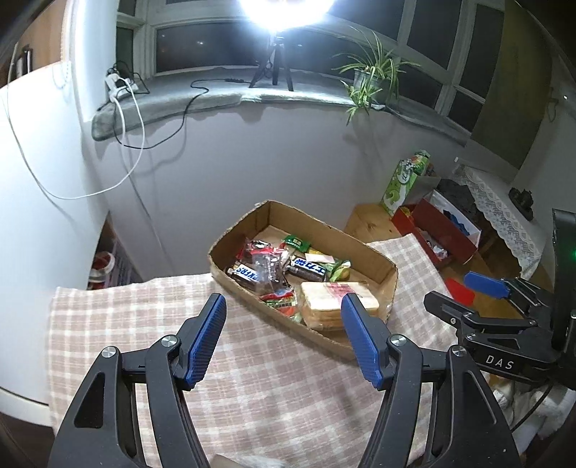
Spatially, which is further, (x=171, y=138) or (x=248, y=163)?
(x=248, y=163)

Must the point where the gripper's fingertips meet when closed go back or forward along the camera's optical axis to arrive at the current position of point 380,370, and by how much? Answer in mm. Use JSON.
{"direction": "back", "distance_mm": 66}

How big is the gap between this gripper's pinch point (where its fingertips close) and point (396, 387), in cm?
8.7

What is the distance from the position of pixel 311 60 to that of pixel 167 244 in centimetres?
128.5

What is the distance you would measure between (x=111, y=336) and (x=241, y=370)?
0.676 feet

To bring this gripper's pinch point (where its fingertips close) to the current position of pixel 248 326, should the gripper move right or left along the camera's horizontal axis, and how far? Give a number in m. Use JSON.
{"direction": "left", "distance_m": 0.050}

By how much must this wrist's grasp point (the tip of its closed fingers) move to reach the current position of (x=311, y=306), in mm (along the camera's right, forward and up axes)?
(33, 124, -46)

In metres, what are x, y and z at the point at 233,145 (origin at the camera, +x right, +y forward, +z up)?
(-0.141, 0.570, 0.263)

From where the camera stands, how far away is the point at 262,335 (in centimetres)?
28.8

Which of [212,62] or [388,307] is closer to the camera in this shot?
[388,307]

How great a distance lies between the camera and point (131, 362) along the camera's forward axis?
0.062 meters

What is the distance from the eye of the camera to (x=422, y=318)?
0.328 m

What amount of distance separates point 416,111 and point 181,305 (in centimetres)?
129.6

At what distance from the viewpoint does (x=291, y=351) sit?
0.911 ft

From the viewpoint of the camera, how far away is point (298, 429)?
0.661ft

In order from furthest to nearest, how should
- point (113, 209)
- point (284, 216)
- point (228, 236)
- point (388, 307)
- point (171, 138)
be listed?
point (113, 209) → point (171, 138) → point (284, 216) → point (228, 236) → point (388, 307)

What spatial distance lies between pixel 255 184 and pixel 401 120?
0.576m

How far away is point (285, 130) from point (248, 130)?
0.107 m

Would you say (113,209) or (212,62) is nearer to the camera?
(113,209)

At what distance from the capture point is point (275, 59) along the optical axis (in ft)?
1.604

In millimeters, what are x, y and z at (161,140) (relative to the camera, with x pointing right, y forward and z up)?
(-328, 486, 263)

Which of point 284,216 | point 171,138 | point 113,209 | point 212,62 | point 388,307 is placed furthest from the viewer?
point 212,62

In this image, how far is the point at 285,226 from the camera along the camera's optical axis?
0.405 metres

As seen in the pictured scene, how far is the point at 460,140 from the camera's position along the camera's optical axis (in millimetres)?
761

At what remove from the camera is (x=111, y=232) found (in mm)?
617

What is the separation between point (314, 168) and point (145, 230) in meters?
0.632

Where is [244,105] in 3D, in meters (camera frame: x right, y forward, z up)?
(-0.102, 0.492, 0.345)
